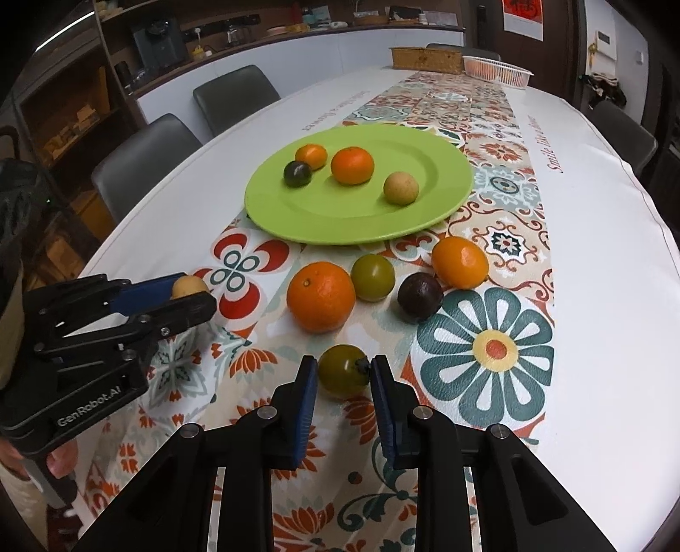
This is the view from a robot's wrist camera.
Operator: What's the grasp width for the small orange near [319, 297]? Tell me briefly.
Robot: Just about 3.8 centimeters.
Operator: I'm wondering how far the olive-green tomato near [372, 271] is from the green plate near [324, 211]. Tell me briefly.
Robot: Straight line: 9.1 centimeters.
Operator: Straight-line distance, the dark fruit near [421, 294] to the small orange near [319, 297]? Tell me briefly.
Robot: Straight line: 5.4 centimeters.
